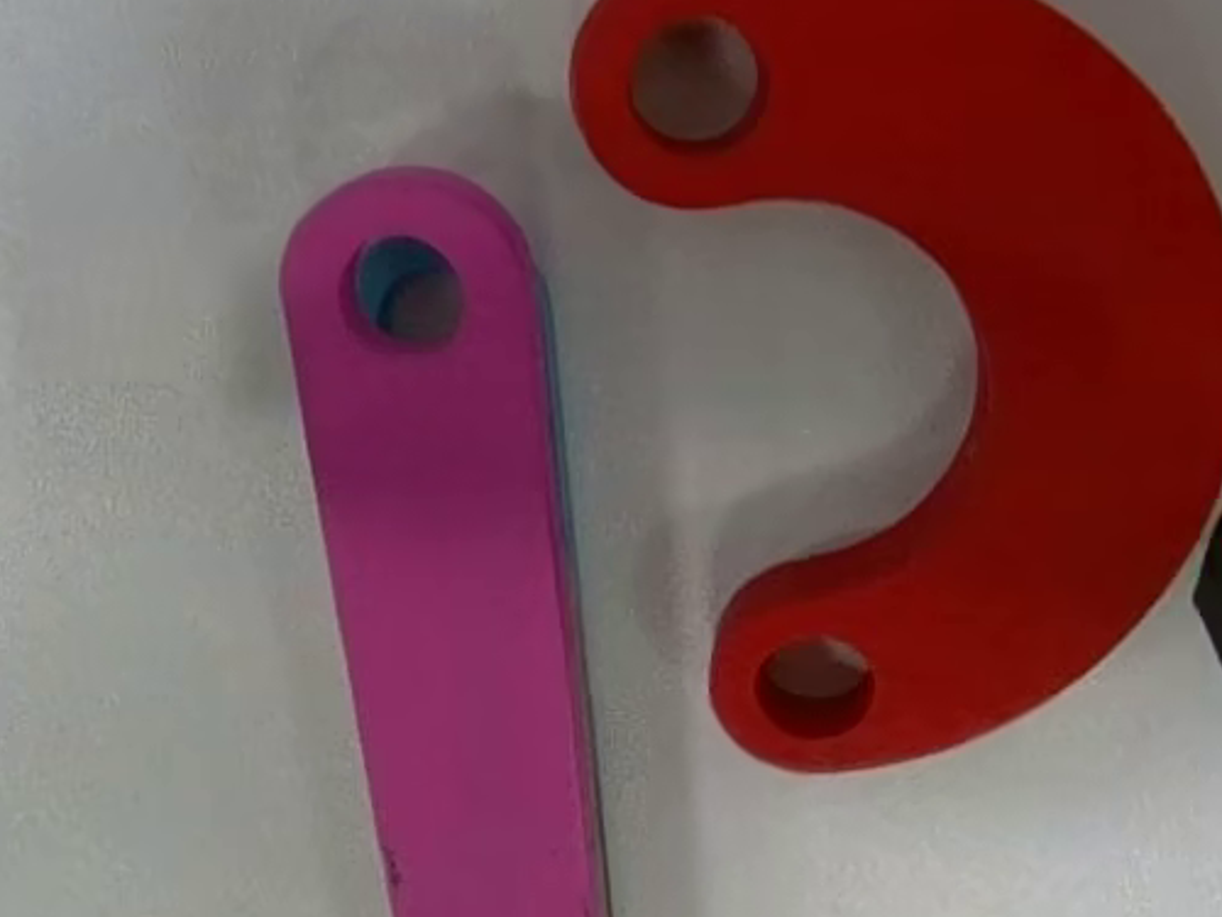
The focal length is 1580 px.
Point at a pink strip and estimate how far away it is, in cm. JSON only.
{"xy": [426, 412], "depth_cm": 12.6}
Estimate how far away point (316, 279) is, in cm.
12.2
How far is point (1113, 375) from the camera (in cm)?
11.8
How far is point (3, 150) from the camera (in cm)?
13.4
